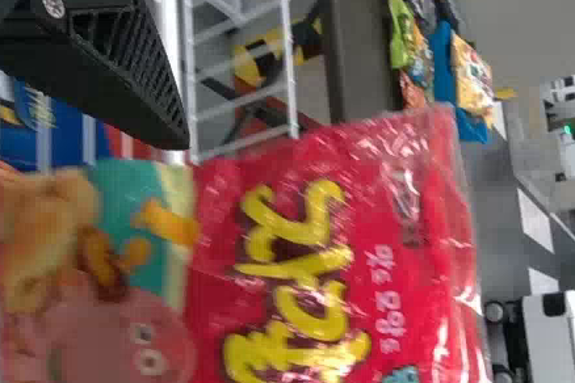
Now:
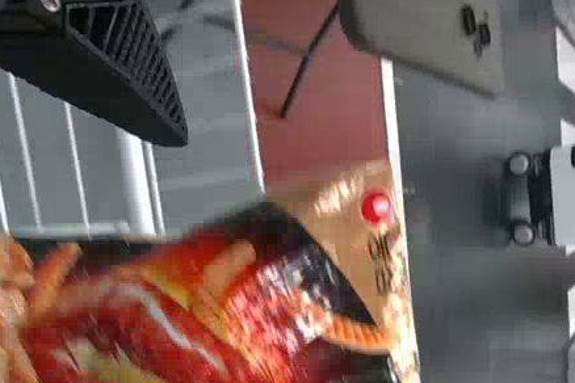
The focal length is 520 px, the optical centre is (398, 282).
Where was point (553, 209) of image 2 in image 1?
[529, 355]
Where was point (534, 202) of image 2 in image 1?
[511, 349]
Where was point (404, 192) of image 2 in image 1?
hidden
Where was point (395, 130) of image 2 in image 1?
hidden
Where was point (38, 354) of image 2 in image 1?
out of view
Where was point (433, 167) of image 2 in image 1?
hidden
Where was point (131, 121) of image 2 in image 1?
on the gripper
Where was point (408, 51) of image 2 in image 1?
hidden
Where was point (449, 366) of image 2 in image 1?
out of view
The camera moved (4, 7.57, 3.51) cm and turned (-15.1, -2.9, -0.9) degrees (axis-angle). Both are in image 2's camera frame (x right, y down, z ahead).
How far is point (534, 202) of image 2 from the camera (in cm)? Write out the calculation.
Same point in image 1: (511, 349)
Lens distortion: small
Without the rotation = (511, 349) rotated by (15.1, 2.9, 0.9) degrees = (539, 213)
Shift in y = 213 - 202 = 11 px
Pixels from centre = 213 - 282 = -69 px
Depth = (focal length * move down - pixels from centre * move ahead) / shift = (520 * 7.57 - (-69) * 3.51) / 11 = (3936.4 - (-242.19)) / 11 = 4178.59 / 11 = 379.9 cm
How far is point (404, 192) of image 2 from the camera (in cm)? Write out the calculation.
Same point in image 1: hidden, so can't triangulate
Estimated depth ≈ 257.0 cm
